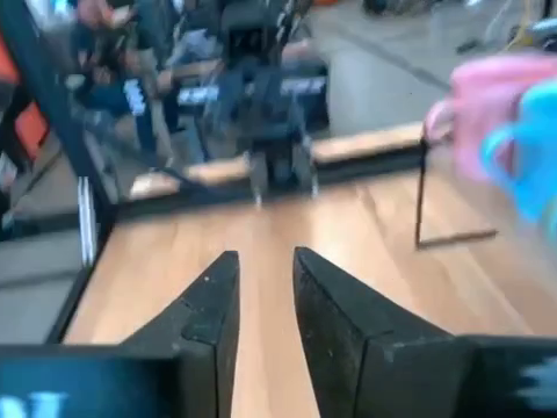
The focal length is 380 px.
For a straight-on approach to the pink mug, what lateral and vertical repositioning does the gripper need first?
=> 0.214 m right and 0.026 m up
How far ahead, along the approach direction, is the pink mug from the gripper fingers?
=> approx. 0.259 m
